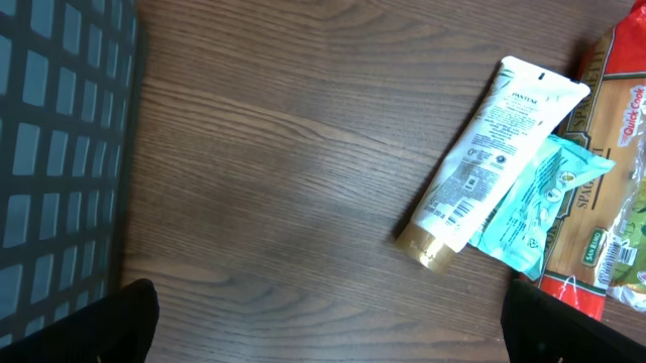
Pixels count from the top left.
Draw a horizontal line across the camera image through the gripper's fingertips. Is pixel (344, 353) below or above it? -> below
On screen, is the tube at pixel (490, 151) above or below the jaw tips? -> above
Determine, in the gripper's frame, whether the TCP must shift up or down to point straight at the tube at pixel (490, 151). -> down
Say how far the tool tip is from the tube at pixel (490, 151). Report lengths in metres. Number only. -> 0.245
